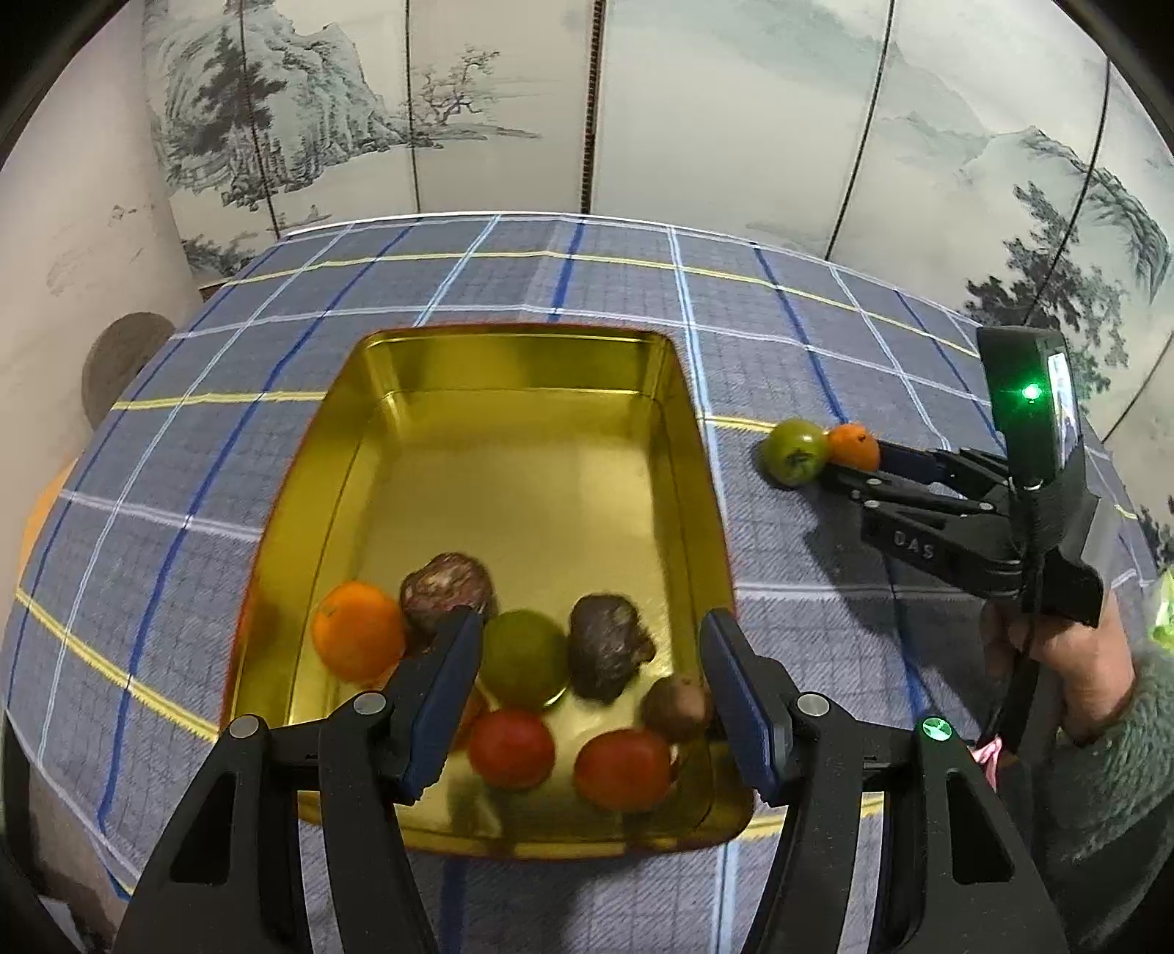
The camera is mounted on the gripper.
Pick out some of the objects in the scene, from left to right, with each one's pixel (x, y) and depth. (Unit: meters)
1. orange fruit: [357, 630]; 0.142 m
2. dark brown mushroom: [449, 581]; 0.163 m
3. orange fruit: [510, 749]; 0.128 m
4. green fruit: [524, 665]; 0.144 m
5. gold metal tray: [569, 461]; 0.235 m
6. dark brown mushroom: [607, 642]; 0.144 m
7. orange fruit: [625, 770]; 0.127 m
8. dark brown mushroom: [679, 708]; 0.143 m

